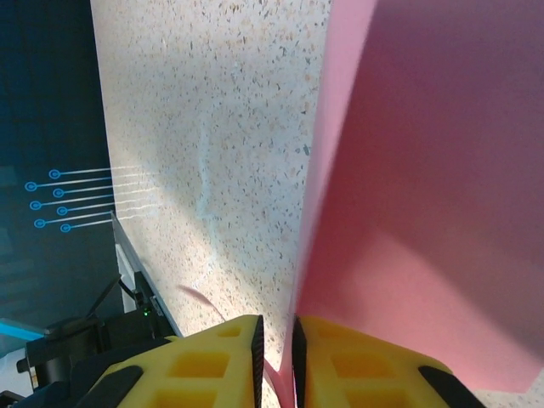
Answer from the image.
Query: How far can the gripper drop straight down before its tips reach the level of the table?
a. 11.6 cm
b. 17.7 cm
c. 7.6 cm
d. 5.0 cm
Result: d
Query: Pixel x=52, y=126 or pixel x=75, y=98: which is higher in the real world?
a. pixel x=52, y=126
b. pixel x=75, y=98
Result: a
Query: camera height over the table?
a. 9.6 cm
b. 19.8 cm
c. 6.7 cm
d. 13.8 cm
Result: a
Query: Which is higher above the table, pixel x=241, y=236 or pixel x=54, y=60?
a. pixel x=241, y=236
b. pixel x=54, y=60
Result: b
